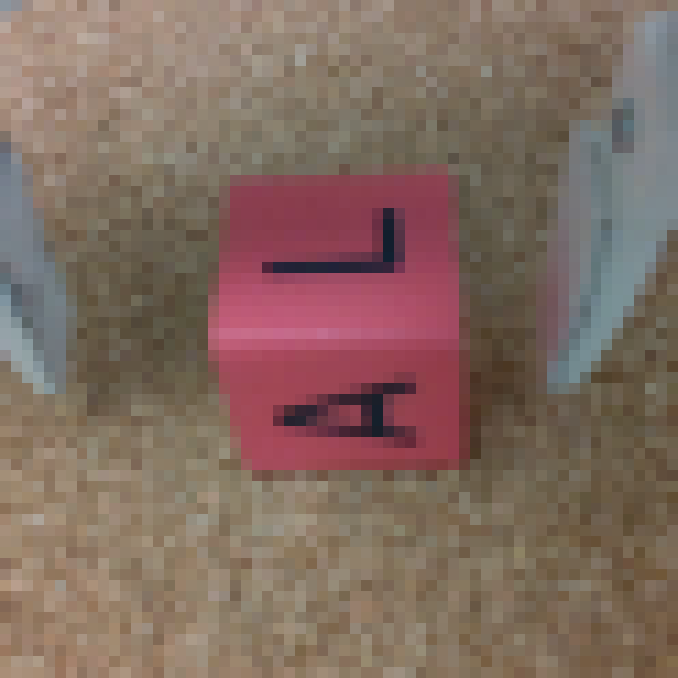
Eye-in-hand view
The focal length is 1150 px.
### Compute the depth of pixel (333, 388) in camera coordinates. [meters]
0.168

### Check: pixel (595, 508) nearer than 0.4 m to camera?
yes

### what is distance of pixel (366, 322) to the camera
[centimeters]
16.1

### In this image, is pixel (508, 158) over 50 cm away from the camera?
no

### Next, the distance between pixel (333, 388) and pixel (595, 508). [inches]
1.8

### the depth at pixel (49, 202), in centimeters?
23.0

